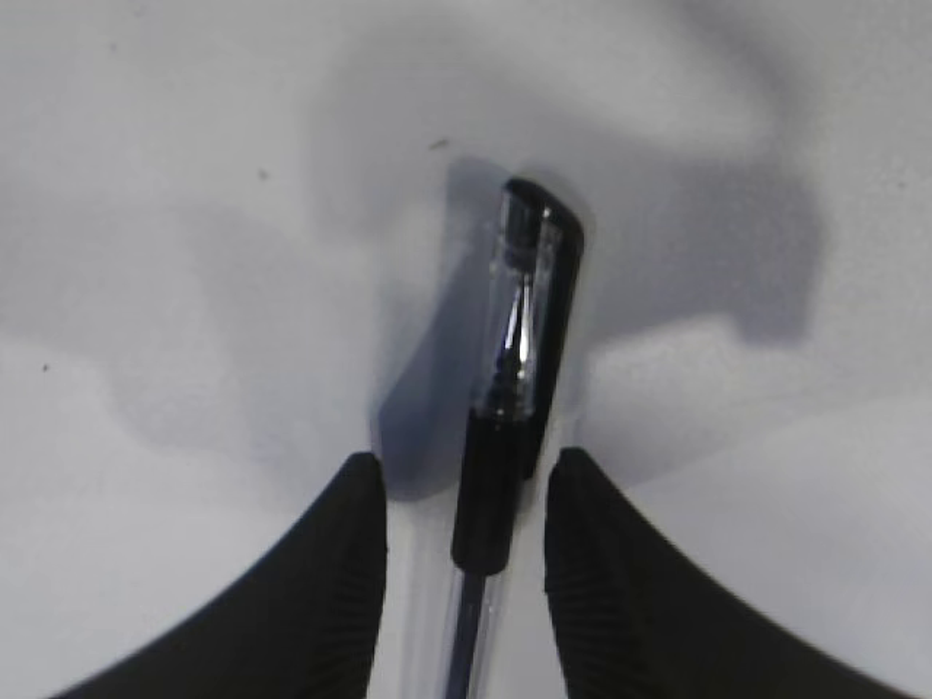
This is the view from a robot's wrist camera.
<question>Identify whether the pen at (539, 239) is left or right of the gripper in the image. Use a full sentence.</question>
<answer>In the photo, the pen at (539, 239) is found to the right of the gripper.</answer>
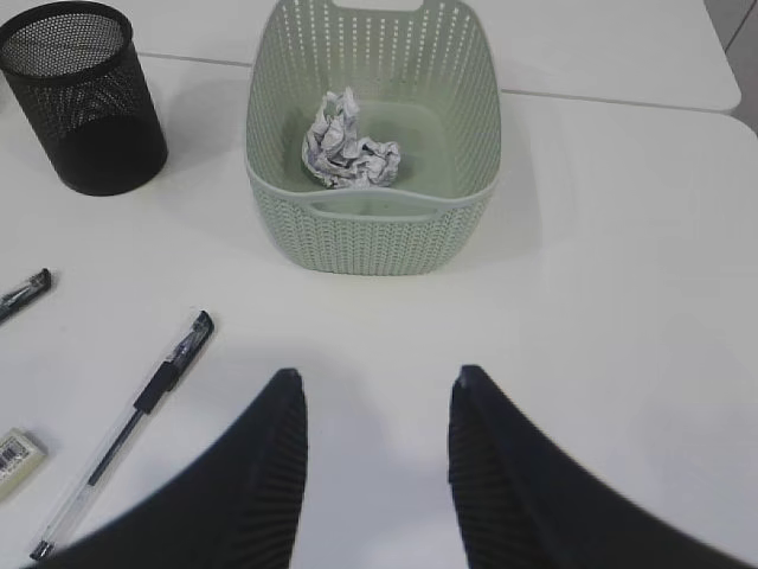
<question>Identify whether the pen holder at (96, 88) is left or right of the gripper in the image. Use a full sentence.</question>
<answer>In the photo, the pen holder at (96, 88) is found to the left of the gripper.</answer>
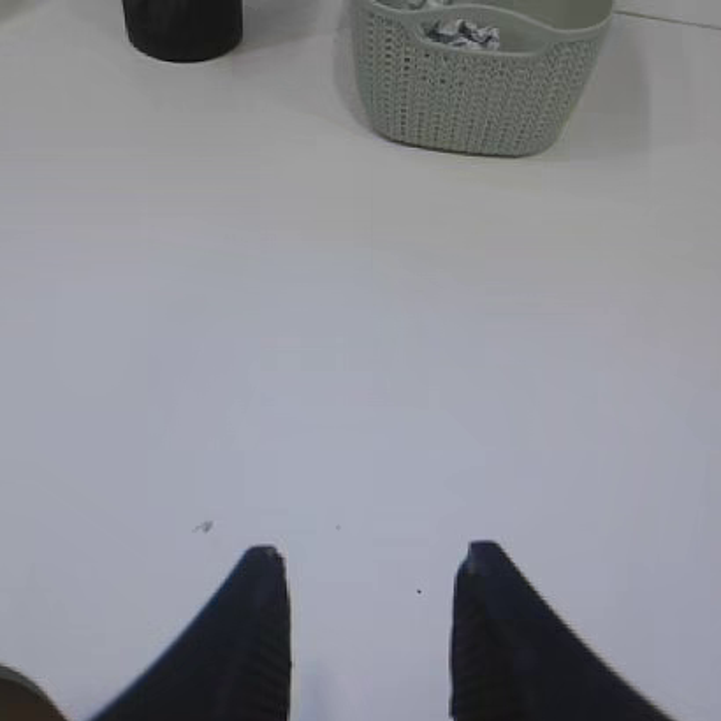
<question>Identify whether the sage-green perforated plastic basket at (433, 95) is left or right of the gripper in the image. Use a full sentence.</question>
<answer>In the photo, the sage-green perforated plastic basket at (433, 95) is found to the right of the gripper.</answer>
